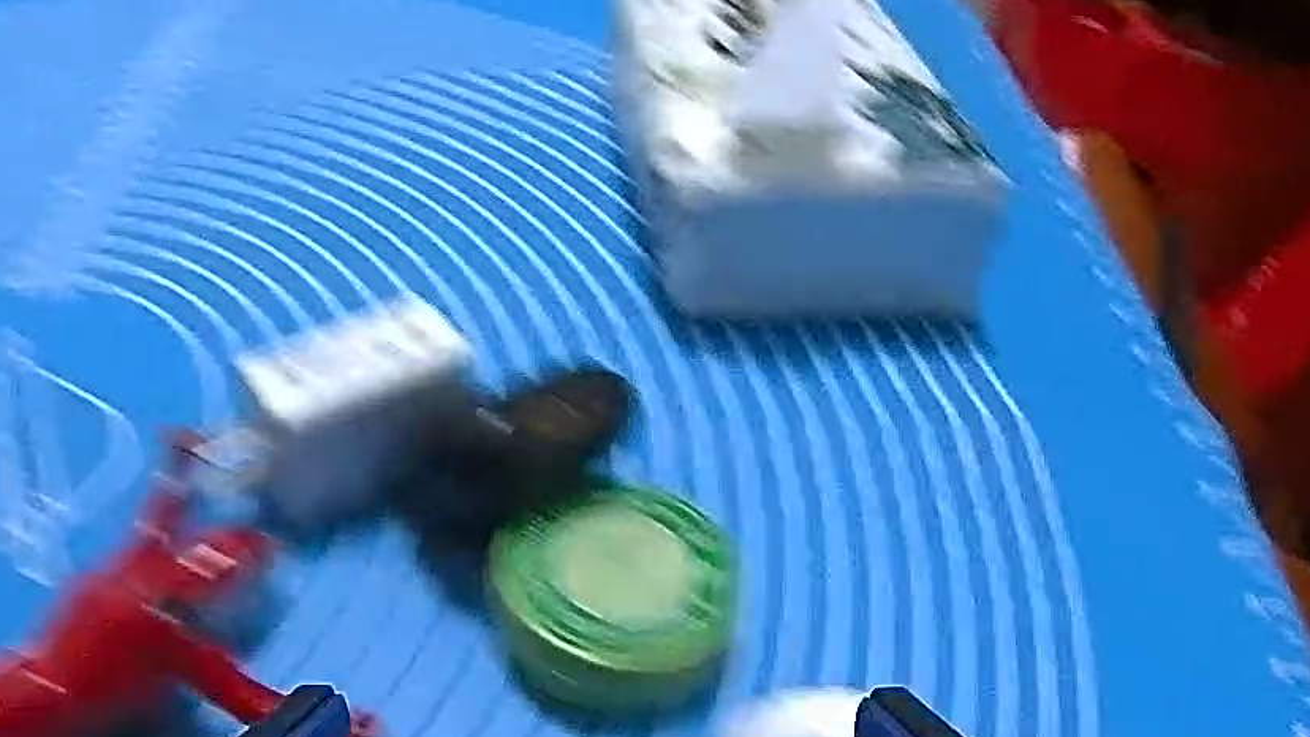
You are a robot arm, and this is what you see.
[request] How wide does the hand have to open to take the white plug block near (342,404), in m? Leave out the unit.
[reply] 0.049
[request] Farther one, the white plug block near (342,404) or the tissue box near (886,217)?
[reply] tissue box
